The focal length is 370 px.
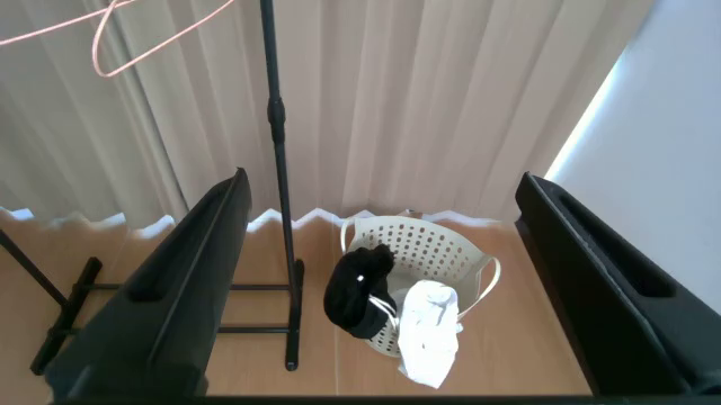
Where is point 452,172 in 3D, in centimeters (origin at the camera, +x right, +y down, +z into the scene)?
(37.9, -12.1, 147.6)

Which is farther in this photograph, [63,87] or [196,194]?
[196,194]

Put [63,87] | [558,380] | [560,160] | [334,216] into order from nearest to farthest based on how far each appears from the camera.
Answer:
1. [63,87]
2. [558,380]
3. [560,160]
4. [334,216]

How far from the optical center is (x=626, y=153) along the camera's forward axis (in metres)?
1.112

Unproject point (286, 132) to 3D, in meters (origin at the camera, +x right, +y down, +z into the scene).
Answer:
(-0.238, -0.235, 1.221)

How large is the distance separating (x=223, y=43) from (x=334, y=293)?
0.763 meters

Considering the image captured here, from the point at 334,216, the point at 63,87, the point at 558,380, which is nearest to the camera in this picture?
the point at 63,87

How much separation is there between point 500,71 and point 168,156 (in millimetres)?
1121

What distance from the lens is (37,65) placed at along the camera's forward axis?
100.9 cm

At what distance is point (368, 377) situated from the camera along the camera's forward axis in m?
1.190

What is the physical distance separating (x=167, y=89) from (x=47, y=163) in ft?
1.945

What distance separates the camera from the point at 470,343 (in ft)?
4.269

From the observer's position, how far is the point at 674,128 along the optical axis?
3.180 ft

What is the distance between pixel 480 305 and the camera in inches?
55.75

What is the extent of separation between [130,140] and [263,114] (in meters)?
0.466

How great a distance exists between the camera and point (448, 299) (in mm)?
1017

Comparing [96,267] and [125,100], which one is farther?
[96,267]

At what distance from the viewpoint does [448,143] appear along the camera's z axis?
53.42 inches

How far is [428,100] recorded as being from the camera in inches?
47.61

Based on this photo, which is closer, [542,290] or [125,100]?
[125,100]

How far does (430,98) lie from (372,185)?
453 millimetres

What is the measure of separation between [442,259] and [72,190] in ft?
4.514

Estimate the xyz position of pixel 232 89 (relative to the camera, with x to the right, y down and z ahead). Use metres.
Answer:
(-0.387, -0.350, 1.126)
